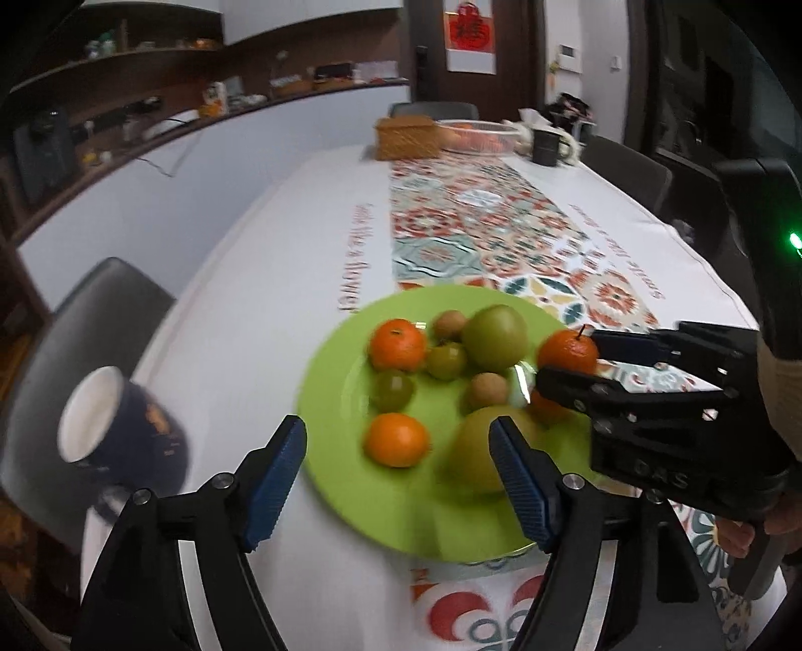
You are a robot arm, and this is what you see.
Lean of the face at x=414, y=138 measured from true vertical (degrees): 1
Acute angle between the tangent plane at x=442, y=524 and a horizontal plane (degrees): 20
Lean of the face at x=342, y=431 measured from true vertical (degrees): 70
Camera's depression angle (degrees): 44
